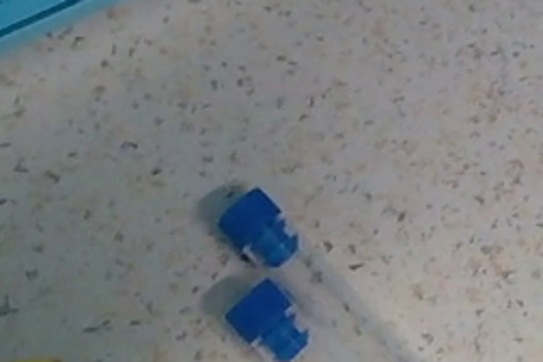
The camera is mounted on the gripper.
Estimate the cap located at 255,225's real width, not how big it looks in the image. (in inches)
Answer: 0.8 inches
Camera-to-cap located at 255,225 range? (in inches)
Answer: 8.9 inches
